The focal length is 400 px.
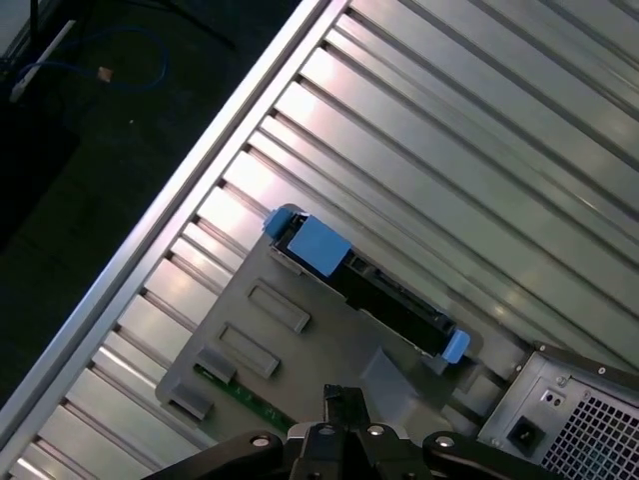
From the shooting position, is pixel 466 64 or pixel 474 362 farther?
pixel 466 64

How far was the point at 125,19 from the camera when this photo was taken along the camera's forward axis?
1175 mm

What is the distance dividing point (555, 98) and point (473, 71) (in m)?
0.080

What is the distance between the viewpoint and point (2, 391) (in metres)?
1.129

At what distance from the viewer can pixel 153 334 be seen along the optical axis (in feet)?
1.143

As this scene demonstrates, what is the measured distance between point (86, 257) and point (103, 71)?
0.557 meters

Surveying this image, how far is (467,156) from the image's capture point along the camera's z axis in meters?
0.361

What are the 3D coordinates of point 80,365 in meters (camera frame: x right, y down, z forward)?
(-0.212, 0.107, 0.346)

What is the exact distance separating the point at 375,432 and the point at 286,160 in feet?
0.921

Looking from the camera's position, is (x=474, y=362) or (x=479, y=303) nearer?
(x=474, y=362)

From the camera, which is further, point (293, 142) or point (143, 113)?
point (143, 113)

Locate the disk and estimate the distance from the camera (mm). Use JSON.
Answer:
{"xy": [384, 289], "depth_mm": 200}

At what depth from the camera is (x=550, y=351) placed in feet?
1.076

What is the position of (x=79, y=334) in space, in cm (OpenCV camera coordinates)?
(-21.4, 8.0, 34.8)

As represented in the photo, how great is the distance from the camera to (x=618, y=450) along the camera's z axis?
0.242 m

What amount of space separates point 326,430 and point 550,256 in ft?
1.077

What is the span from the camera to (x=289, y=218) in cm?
19.7

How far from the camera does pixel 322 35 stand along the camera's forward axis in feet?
1.185
